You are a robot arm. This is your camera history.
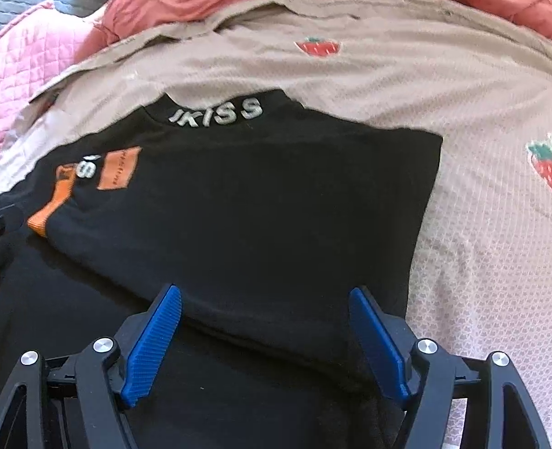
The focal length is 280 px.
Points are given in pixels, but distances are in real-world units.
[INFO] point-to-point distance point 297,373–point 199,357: 5.2 centimeters.
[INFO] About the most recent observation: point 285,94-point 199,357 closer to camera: Point 199,357.
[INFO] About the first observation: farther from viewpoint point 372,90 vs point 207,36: Point 207,36.
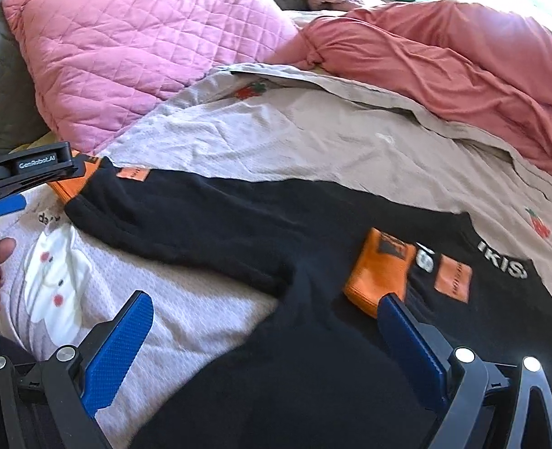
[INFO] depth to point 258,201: 30.2 centimeters.
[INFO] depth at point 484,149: 41.4 centimeters.
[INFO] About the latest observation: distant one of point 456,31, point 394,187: Point 456,31.
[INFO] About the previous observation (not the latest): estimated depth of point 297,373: 12.2 centimeters.
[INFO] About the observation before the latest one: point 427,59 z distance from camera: 24.2 centimeters.
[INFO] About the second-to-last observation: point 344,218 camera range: 16.1 centimeters.
